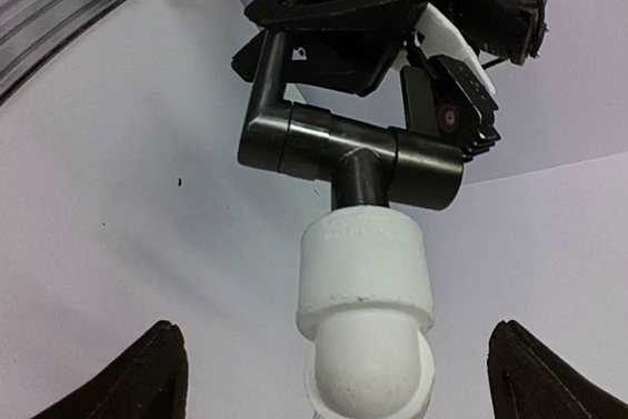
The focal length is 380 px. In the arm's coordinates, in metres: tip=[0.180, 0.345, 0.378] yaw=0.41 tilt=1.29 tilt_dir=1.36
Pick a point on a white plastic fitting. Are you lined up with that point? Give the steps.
White plastic fitting: pixel (367, 316)
Going straight down, the gripper lands at: (355, 344)
Gap right in the picture ≈ -0.012 m (measured in the arm's xy plane; from this camera angle, the point appears right of the landing spot)
Gap up in the picture ≈ 0.007 m
Picture right, in the arm's axes = (cos(yaw), sin(yaw)) = (cos(0.41), sin(0.41)) = (0.917, 0.399)
Picture up, in the arm's axes = (-sin(yaw), cos(yaw)) = (-0.399, 0.917)
Move = gap right * picture right + gap up * picture up = -0.012 * (0.917, 0.399) + 0.007 * (-0.399, 0.917) = (-0.014, 0.002) m
Target = tip + move = (0.180, 0.345) + (-0.014, 0.002) = (0.166, 0.347) m
Distance to move = sqrt((-0.014)^2 + 0.002^2) = 0.014 m
Lined up (within 0.02 m)? 0.014 < 0.02, so yes
